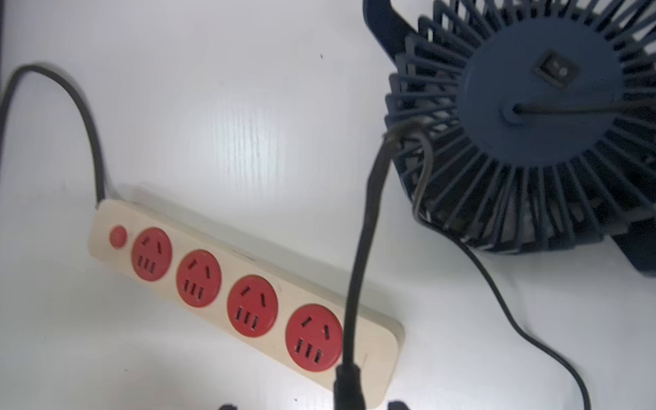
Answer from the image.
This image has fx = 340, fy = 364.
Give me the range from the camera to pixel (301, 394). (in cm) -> Around 23.0 centimeters.
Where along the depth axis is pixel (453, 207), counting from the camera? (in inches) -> It's roughly 6.9 inches from the lens.
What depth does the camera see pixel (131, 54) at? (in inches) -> That's 12.7 inches.
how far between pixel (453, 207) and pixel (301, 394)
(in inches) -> Best guess: 6.1 inches.
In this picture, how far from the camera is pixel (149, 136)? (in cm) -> 30.1 centimeters or so.
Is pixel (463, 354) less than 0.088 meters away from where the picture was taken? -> Nope.
